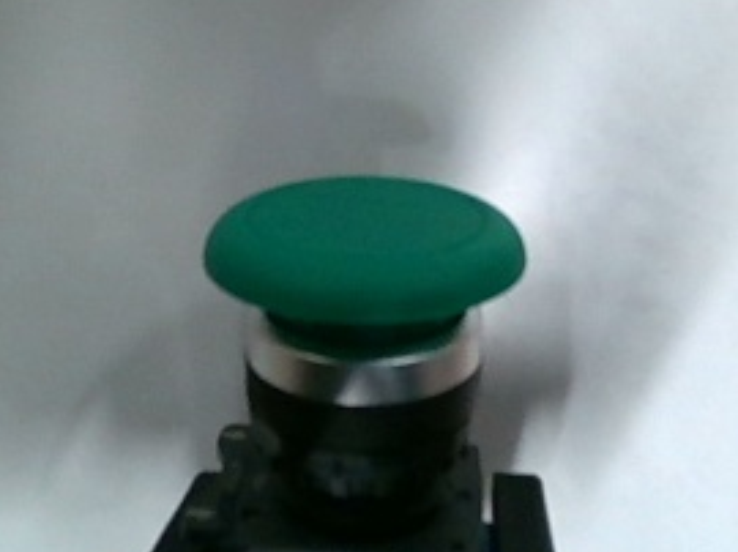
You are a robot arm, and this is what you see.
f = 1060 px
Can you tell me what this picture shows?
A green mushroom-shaped push button with a metallic collar sits on a black base against a pale, blurry background.

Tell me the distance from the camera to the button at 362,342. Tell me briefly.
Close to 12.9 cm.

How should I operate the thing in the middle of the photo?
Press straight down on its top.

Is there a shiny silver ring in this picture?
Yes, there is.

